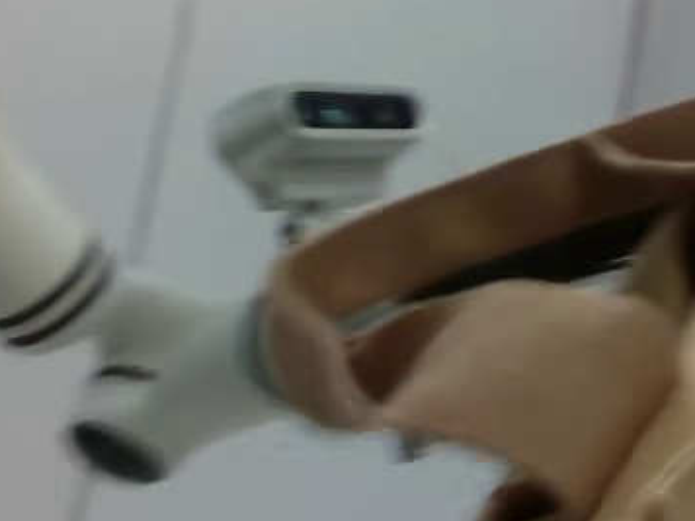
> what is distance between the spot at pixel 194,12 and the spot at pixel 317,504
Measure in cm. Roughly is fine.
Around 39 cm.
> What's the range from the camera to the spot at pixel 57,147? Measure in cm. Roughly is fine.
Around 87 cm.
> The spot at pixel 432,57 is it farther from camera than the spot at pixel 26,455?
Yep.
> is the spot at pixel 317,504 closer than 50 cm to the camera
Nope.
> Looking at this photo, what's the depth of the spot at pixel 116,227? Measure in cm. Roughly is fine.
Around 88 cm.
